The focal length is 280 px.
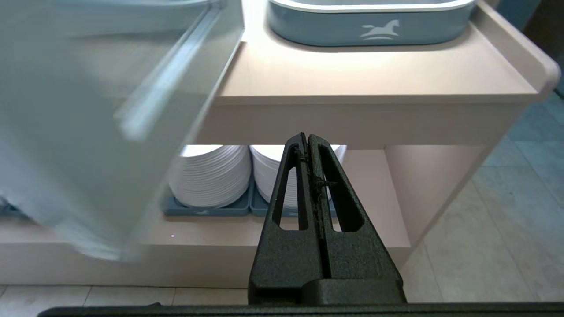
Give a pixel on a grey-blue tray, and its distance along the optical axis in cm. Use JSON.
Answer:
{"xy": [374, 28], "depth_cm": 43.1}

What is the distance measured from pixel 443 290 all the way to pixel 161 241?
3.334ft

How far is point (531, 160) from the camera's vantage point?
4.643 feet

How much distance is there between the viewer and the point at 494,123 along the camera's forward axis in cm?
41.4

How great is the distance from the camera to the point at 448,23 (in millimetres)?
432

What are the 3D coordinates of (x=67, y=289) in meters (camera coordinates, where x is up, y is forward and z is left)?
(-0.502, 1.089, 0.829)

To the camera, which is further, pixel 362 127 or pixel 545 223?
pixel 545 223

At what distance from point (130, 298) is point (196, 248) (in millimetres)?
510

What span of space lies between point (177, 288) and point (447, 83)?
3.619ft

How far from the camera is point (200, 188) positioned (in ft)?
2.435

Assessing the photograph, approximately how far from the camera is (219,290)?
1.071 meters

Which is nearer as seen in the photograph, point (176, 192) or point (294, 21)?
point (294, 21)

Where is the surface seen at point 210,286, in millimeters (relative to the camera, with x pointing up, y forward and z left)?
(-475, 1058, 272)

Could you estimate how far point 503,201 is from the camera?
4.217ft

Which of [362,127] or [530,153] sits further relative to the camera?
[530,153]

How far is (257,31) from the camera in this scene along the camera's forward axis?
49.1 centimetres

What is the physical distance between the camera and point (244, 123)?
41.1 cm

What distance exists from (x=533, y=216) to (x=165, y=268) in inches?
59.48
